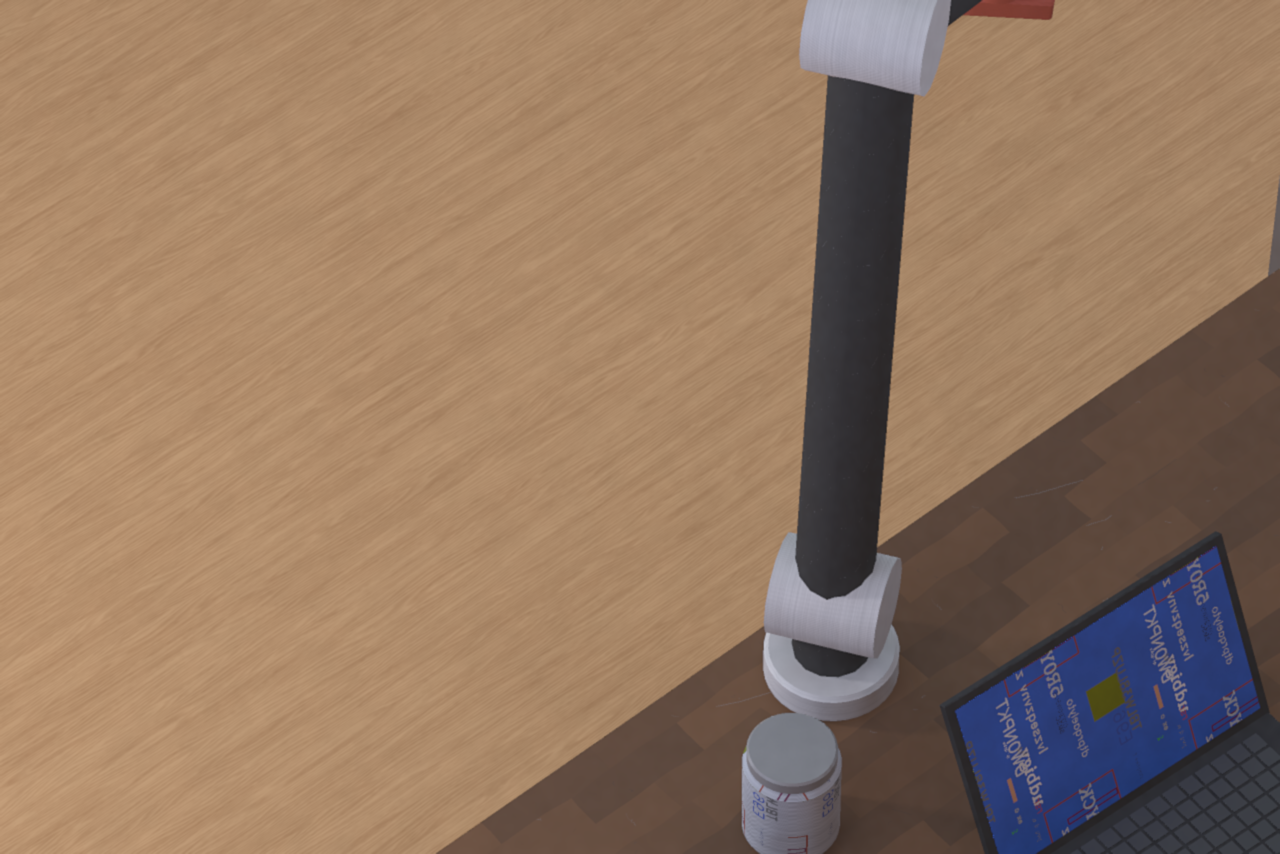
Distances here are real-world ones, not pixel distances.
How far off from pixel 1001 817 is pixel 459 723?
3.854 feet

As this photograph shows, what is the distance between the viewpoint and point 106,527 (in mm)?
6003

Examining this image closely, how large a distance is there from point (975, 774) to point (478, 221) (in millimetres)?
1709

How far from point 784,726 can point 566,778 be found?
0.748 feet

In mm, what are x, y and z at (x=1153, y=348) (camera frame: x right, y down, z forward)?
(580, -89, 6154)

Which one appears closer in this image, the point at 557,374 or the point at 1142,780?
the point at 1142,780

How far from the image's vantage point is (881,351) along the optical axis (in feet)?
15.213

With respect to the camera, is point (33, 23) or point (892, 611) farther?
point (33, 23)

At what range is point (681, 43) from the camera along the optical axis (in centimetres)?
646.6

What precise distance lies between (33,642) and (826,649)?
4.309 ft

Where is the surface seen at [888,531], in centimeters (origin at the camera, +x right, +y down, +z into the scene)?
(27.3, 11.5, 598.8)

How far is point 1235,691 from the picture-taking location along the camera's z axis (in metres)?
4.878

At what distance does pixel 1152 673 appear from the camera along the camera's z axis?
15.808 feet

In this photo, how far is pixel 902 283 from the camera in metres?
6.220

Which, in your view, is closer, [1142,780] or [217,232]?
[1142,780]

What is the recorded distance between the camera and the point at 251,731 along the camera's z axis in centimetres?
582.2

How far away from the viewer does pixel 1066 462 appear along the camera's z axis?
5.112 m
